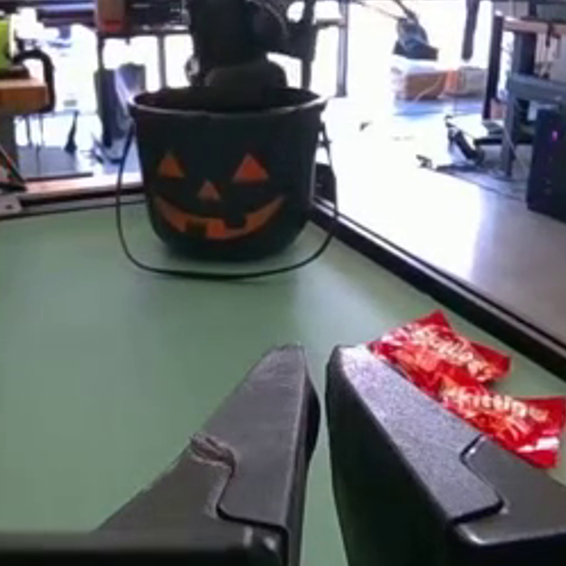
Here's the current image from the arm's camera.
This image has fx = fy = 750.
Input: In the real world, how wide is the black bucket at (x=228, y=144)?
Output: 13.7 cm
